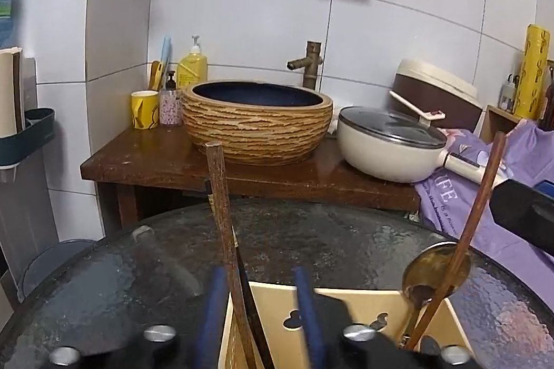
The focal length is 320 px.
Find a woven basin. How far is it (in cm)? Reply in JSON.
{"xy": [257, 120], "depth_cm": 64.9}
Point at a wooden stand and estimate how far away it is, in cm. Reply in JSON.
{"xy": [166, 162], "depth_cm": 72.1}
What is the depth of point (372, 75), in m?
1.005
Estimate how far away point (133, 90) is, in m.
0.920
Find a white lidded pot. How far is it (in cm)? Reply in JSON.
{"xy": [388, 147], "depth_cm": 65.2}
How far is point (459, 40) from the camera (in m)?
0.921
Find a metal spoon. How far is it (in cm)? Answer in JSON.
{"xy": [435, 271], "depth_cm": 16.4}
